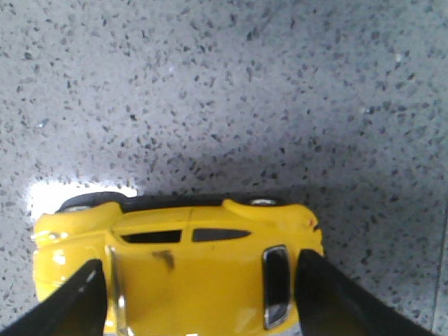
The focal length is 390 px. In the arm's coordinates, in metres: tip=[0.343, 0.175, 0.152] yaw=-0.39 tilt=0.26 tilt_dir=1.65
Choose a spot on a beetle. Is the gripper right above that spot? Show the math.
Beetle: at (192, 274)
Where the gripper would land: (207, 284)
Error right in the picture ≈ -0.004 m
Error up in the picture ≈ 0.004 m
Picture right, in the arm's axes = (cos(yaw), sin(yaw)) = (cos(-0.39), sin(-0.39)) = (0.925, -0.380)
Picture up, in the arm's axes = (-sin(yaw), cos(yaw)) = (0.380, 0.925)
Move = error right * picture right + error up * picture up = -0.004 * (0.925, -0.380) + 0.004 * (0.380, 0.925) = (-0.002, 0.005) m
New position = tip + move = (0.343, 0.175) + (-0.002, 0.005) = (0.341, 0.180) m
Length of the move = sqrt((-0.002)^2 + 0.005^2) = 0.005 m
Lined up (within 0.02 m)? 0.005 < 0.02, so yes
